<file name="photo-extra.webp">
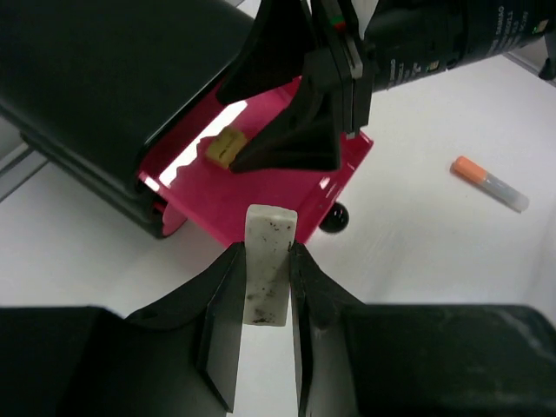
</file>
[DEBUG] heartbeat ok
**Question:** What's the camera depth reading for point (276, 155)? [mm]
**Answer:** Looks like 233 millimeters.

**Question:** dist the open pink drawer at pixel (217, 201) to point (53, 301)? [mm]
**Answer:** Close to 217 millimeters.

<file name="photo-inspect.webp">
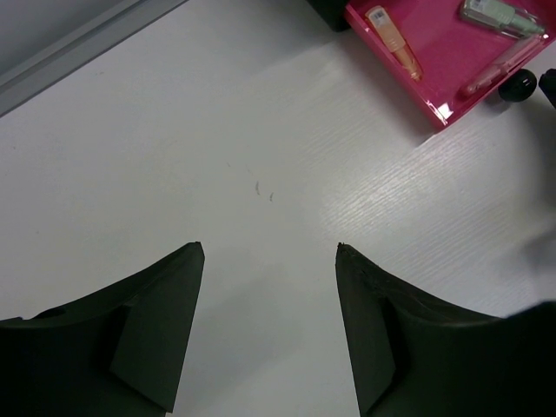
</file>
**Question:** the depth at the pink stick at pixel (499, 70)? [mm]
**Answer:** Roughly 319 millimeters.

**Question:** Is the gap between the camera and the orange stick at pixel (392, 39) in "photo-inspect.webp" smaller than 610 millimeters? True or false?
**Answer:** True

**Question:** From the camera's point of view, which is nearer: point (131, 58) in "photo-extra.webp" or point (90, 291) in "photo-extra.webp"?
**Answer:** I'd say point (131, 58) in "photo-extra.webp".

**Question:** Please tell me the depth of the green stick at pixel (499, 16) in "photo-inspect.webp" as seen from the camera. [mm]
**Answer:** Estimated at 330 millimeters.

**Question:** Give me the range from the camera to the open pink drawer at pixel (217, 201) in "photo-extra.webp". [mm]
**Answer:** 290 millimeters.

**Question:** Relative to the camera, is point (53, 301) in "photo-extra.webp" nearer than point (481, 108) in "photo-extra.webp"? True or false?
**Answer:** True

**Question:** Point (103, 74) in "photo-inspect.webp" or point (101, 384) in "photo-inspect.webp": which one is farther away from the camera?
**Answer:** Farther: point (103, 74) in "photo-inspect.webp"

